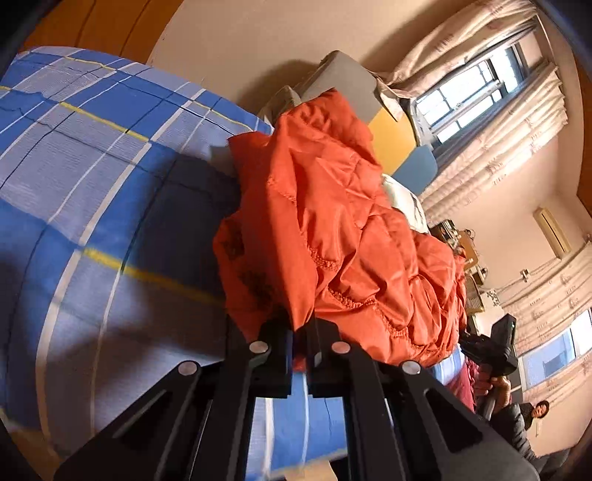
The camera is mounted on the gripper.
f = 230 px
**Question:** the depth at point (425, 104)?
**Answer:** ~136.5 cm

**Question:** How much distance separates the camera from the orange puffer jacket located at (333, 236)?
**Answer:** ~12.1 cm

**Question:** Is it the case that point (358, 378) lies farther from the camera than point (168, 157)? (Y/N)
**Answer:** N

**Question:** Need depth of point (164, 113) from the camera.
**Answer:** ~23.4 cm

